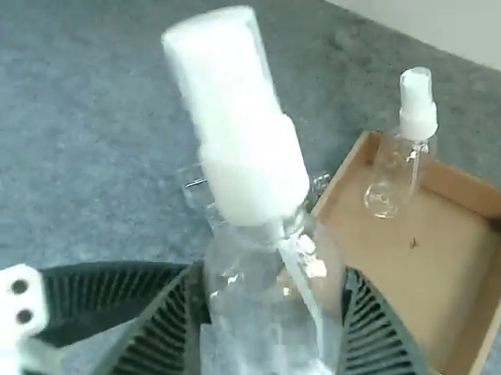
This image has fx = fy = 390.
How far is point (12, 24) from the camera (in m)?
0.47
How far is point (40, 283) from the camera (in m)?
0.13
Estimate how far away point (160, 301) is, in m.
0.10
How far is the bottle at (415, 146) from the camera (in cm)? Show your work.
Physical size ≈ 3.9 cm
Opposite edges: (382, 136), (434, 152)
Apparent size = √((434 - 382)² + (152 - 136)²) = 54 px
Depth = focal length · physical size / apparent size = 390 · 3.9 / 54 = 28.2 cm
